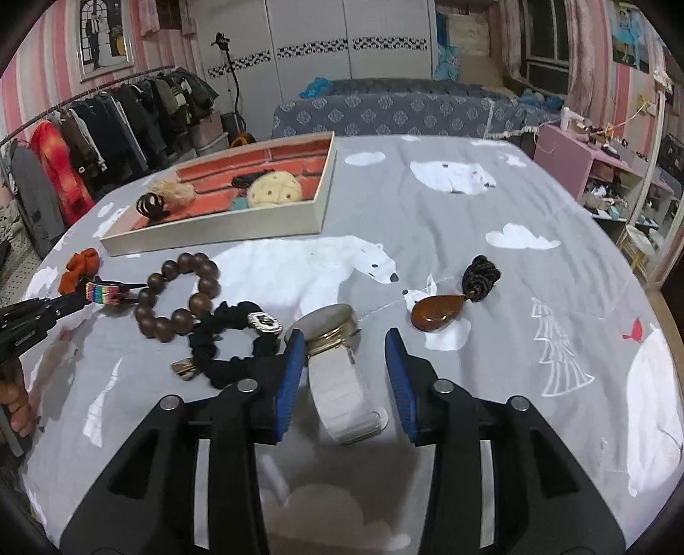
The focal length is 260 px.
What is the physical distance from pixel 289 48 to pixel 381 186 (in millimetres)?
3412

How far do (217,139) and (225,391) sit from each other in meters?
3.25

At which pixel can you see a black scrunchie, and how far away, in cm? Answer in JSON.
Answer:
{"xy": [231, 346], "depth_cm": 16.4}

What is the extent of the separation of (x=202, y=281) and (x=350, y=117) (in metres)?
1.40

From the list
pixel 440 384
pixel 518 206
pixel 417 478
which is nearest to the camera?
pixel 440 384

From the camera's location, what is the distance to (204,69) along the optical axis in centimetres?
239.9

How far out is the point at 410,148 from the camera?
0.38 m

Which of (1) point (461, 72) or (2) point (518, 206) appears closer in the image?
(2) point (518, 206)

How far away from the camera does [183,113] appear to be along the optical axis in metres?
1.69

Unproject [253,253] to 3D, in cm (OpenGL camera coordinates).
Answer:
(-8.2, 1.7, -23.6)

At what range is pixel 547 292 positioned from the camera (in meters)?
0.16

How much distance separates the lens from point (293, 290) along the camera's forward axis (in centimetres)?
19.5

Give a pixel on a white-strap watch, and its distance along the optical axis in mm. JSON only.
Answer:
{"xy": [338, 367], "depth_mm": 118}

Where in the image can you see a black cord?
(482, 278)

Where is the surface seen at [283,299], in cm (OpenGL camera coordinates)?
(-4.2, -2.0, -19.0)

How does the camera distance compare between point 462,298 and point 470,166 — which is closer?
point 462,298

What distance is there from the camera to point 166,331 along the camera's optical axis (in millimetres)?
166

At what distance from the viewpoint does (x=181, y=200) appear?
1.050 ft

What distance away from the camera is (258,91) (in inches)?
107.08

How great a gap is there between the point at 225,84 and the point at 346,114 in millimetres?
2609
